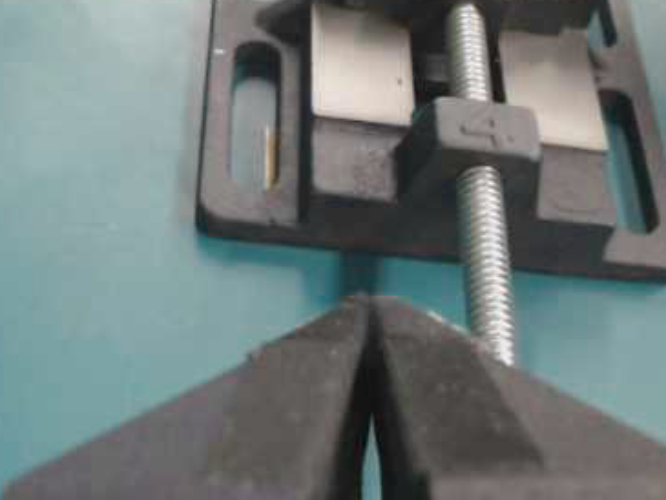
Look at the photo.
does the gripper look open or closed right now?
closed, or very nearly
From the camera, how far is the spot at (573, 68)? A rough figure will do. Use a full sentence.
Measured from the camera, the spot at (573, 68) is 41 cm away.
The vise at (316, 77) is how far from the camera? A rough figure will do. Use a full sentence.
The vise at (316, 77) has a depth from the camera of 38 cm.
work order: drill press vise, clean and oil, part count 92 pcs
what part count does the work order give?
92 pcs
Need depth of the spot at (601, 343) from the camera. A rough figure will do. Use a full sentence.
The distance from the camera to the spot at (601, 343) is 37 cm.
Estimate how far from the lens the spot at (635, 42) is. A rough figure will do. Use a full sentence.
Looking through the camera, the spot at (635, 42) is about 46 cm away.
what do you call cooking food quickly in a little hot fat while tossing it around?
sautéing
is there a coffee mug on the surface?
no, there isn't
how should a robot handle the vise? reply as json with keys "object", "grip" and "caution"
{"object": "vise", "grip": "hold it firmly by the solid body", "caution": "it's probably heavy, so lift slowly and don't pull on the threaded rod"}
